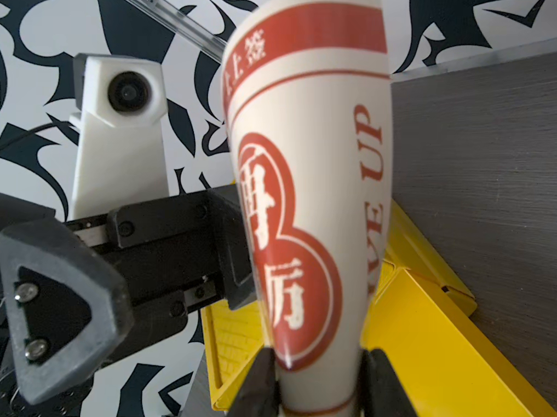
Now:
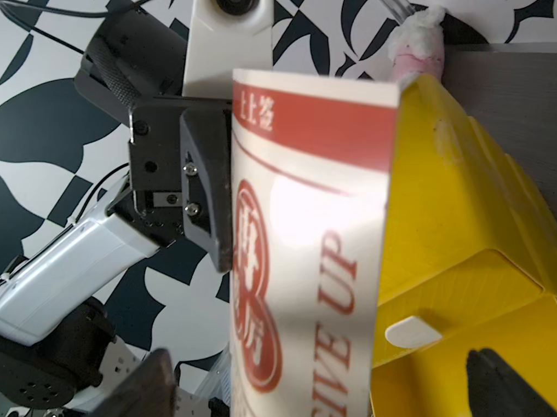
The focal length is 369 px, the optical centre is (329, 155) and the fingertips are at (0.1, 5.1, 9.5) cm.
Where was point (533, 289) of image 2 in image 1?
[389, 270]
